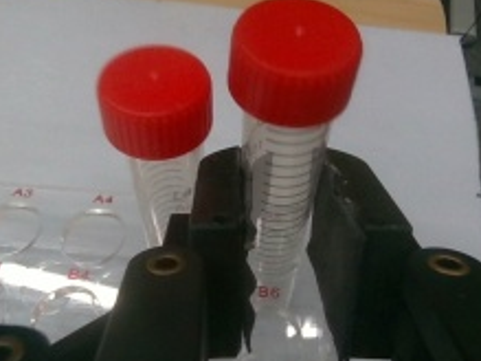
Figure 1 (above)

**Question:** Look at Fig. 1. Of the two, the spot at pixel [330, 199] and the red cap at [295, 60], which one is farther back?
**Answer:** the spot at pixel [330, 199]

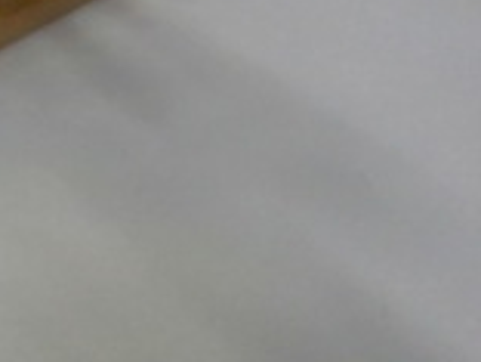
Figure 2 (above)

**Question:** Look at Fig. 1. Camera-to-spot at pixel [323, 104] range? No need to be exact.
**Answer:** 6 centimeters

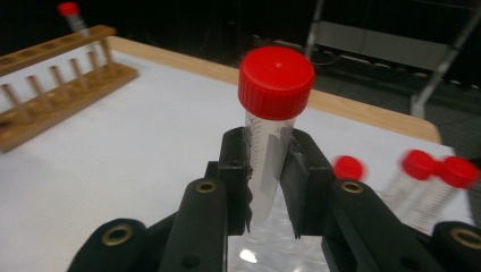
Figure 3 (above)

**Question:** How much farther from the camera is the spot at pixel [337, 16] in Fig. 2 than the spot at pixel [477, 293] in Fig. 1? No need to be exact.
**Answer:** 28 centimeters

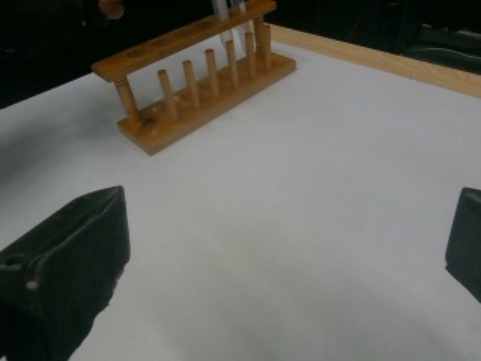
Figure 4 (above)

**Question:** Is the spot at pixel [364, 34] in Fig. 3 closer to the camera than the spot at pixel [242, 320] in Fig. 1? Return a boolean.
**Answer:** false

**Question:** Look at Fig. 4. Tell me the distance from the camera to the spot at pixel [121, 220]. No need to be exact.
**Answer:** 8 centimeters

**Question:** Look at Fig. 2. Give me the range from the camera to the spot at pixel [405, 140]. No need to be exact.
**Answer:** 29 centimeters

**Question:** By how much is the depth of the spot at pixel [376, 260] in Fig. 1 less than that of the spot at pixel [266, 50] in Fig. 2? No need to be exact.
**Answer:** 25 centimeters

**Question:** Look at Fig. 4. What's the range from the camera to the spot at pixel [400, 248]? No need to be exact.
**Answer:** 24 centimeters

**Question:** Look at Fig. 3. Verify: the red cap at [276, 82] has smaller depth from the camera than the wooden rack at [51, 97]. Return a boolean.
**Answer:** true

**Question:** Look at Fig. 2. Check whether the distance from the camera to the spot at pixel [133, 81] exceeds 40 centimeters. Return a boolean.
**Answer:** false

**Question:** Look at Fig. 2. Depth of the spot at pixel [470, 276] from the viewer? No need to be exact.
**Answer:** 25 centimeters

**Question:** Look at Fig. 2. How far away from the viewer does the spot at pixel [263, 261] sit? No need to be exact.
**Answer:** 25 centimeters

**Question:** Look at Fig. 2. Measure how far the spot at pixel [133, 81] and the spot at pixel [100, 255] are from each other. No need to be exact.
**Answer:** 10 centimeters

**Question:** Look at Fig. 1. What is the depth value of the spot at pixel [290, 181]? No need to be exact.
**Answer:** 8 centimeters

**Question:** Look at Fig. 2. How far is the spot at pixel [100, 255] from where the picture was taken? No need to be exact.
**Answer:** 25 centimeters

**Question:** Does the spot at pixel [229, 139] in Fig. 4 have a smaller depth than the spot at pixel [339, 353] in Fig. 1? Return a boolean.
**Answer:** false

